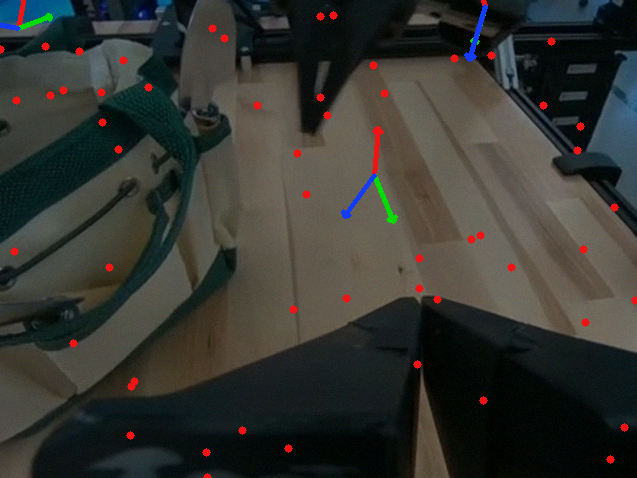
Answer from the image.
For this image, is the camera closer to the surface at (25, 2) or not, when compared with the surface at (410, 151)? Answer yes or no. No
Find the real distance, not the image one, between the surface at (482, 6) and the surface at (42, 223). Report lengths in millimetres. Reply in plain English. Around 216 millimetres, point to point.
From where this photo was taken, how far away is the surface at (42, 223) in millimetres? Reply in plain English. Looks like 192 millimetres.
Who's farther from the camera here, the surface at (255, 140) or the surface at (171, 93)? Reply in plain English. I think the surface at (255, 140).
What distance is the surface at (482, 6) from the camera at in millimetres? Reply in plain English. 225 millimetres from the camera.
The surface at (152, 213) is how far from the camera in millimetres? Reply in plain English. It's 226 millimetres away.
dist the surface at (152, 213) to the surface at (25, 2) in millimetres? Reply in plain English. Around 3896 millimetres.
